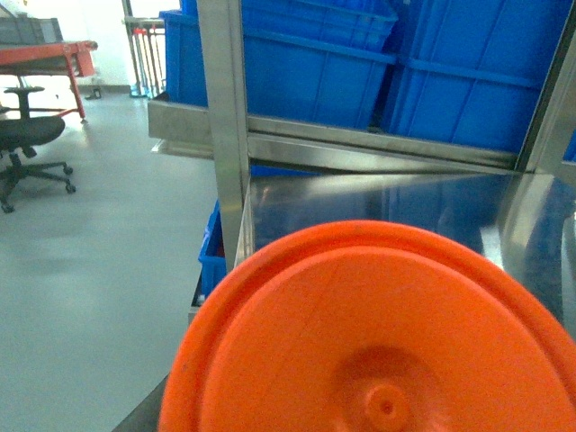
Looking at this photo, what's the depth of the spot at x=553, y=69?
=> around 65.3 cm
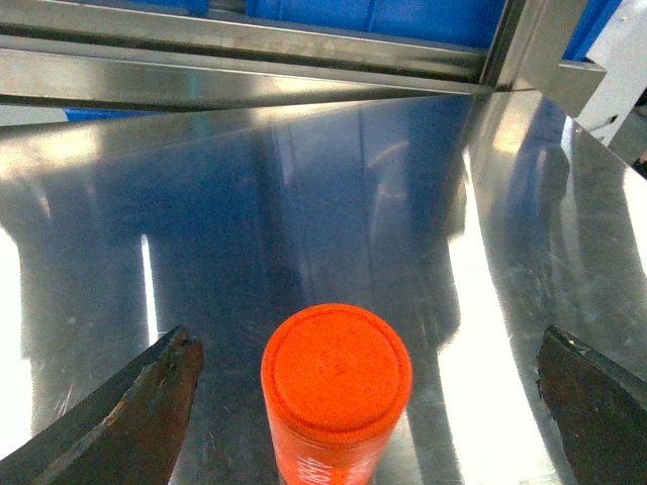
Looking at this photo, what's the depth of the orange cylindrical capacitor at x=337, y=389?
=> around 11.7 cm
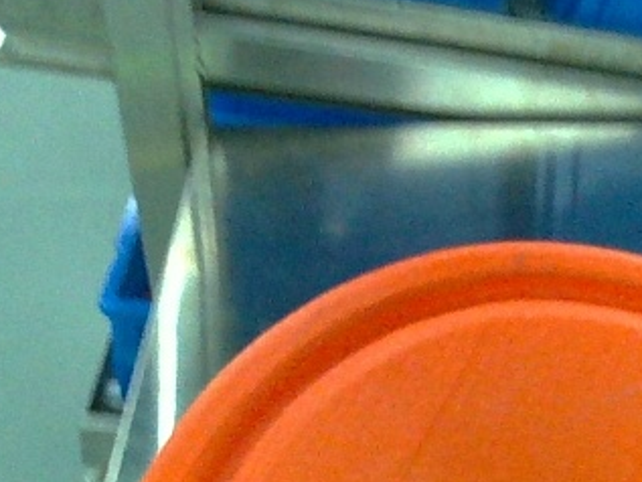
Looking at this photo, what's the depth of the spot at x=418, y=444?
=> around 8.1 cm
